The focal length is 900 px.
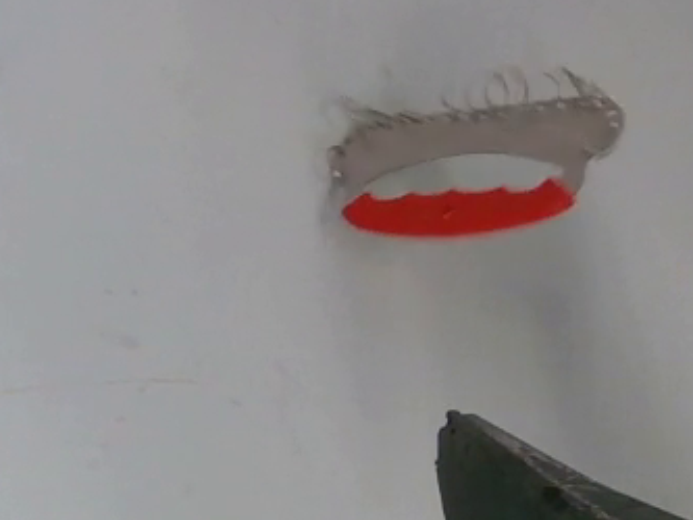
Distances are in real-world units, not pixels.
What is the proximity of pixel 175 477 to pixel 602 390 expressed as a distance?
0.824 ft

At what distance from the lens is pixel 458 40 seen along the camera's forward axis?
0.597 meters

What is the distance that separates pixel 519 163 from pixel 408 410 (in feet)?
0.587

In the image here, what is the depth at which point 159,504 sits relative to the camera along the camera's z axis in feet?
1.365

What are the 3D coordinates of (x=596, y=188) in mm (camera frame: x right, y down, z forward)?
(148, -42, 589)

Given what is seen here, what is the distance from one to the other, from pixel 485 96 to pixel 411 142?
0.285ft

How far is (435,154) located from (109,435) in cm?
24.3

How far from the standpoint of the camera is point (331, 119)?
21.25 inches

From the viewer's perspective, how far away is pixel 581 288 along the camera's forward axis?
55.6 centimetres

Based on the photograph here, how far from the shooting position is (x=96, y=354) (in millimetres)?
433

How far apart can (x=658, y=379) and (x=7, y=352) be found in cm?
36.7

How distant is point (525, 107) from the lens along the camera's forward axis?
503mm

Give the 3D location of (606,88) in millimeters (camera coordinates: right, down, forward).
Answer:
(162, -109, 625)

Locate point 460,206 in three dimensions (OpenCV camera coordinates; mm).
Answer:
(59, -28, 510)

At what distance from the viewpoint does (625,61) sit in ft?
2.101

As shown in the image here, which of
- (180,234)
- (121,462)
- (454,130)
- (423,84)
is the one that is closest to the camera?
(121,462)

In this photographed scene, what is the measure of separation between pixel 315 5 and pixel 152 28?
10.6cm

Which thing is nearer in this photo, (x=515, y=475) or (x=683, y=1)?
(x=515, y=475)

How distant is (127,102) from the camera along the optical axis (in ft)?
1.624

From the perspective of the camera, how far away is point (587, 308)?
0.551 meters

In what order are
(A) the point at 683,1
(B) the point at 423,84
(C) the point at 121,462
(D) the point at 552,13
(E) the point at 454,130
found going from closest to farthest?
(C) the point at 121,462, (E) the point at 454,130, (B) the point at 423,84, (D) the point at 552,13, (A) the point at 683,1

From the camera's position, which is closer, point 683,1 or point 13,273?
point 13,273

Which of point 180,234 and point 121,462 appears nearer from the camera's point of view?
point 121,462
